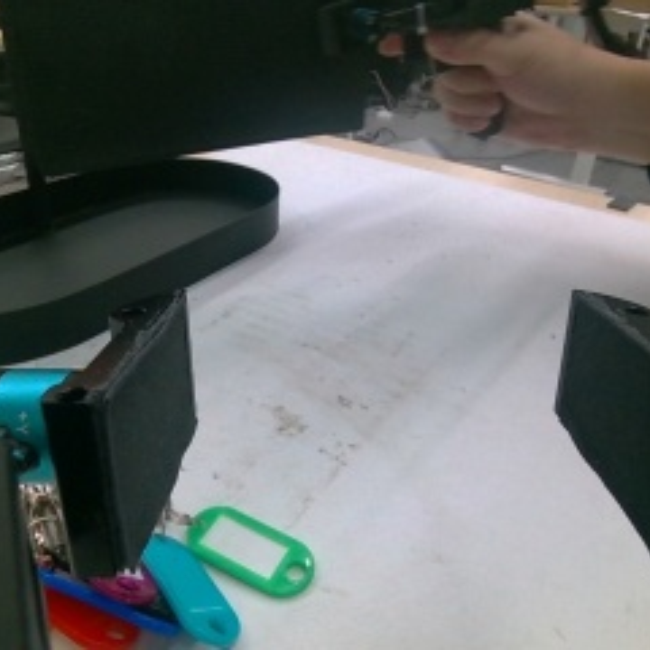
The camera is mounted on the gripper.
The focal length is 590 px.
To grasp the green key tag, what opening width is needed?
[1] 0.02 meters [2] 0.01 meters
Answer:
1
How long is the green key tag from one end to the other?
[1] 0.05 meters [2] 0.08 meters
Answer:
1
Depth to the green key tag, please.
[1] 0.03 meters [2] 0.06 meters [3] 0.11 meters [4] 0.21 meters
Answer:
4
